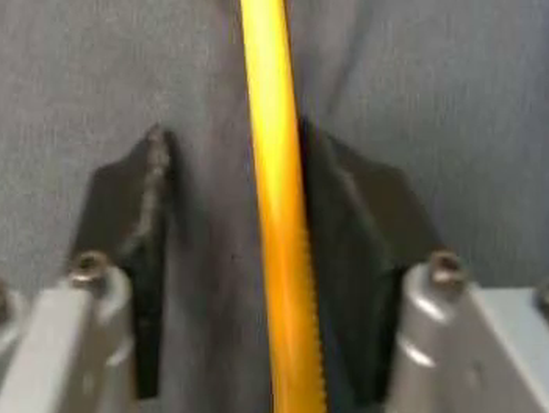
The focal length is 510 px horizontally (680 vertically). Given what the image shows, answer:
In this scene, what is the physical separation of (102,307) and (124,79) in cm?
6.6

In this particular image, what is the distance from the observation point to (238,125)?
0.448 ft

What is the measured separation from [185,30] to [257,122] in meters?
0.029

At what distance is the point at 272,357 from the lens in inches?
4.99

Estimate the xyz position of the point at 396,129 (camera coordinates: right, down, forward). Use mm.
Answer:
(31, -15, 139)

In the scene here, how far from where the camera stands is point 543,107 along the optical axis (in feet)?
0.483

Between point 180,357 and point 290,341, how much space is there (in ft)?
0.096

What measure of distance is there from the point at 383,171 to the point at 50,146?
0.083 meters

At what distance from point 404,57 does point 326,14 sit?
0.022m

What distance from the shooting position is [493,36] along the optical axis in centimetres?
14.7

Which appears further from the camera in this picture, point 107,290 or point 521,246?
point 521,246

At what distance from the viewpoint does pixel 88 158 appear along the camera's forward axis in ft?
0.424

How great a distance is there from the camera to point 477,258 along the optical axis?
0.140 meters

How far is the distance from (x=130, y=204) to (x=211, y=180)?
0.133ft

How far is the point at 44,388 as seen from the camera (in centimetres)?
6.1

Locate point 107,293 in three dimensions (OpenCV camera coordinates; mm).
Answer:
(-27, 11, 81)

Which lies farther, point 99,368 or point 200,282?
point 200,282

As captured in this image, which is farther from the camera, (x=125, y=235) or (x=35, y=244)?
(x=35, y=244)

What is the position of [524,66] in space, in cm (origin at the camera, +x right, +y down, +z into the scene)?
(6.6, -2.9, 14.8)

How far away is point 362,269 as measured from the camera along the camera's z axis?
10.0 cm

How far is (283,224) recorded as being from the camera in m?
0.125
